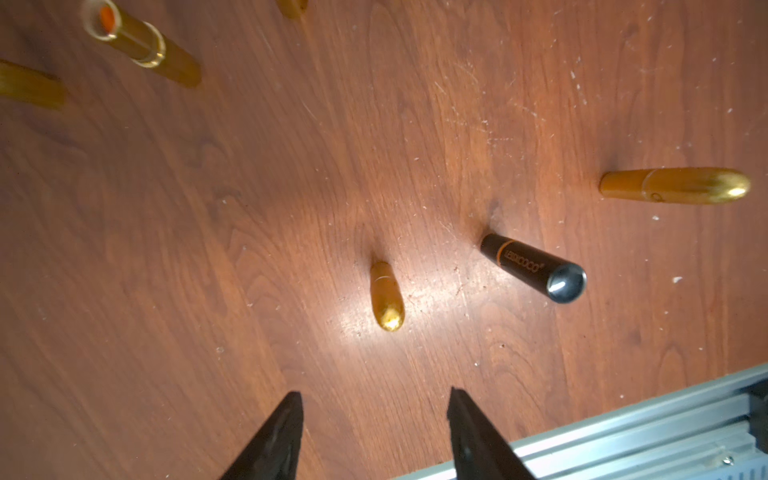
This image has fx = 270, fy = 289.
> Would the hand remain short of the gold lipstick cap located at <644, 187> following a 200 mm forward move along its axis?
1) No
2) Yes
1
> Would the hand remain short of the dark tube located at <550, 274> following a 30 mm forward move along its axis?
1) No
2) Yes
2
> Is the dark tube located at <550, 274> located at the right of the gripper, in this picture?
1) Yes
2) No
1
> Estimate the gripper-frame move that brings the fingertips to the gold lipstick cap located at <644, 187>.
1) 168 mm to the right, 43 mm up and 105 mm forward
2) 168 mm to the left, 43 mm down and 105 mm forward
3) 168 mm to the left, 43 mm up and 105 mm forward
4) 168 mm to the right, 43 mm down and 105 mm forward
1
